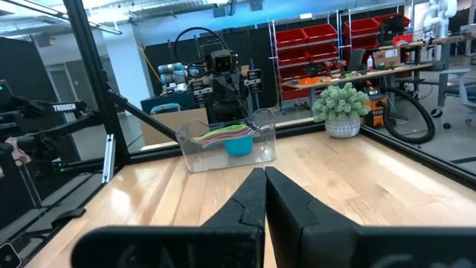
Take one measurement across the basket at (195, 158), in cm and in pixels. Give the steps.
Physical size ≈ 22.4 cm
Edges: (182, 149), (275, 133)
Apparent size = √((275 − 182)² + (149 − 133)²) = 94 px
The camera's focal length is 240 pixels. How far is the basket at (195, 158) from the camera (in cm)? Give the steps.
Distance from the camera = focal length × physical size ÷ apparent size = 240 × 22.4 ÷ 94 = 57.2 cm
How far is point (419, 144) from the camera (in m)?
2.345
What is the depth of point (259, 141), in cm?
57.3
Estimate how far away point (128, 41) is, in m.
4.307
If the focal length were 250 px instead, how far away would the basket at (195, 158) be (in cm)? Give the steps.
Distance from the camera = focal length × physical size ÷ apparent size = 250 × 22.4 ÷ 94 = 59.6 cm
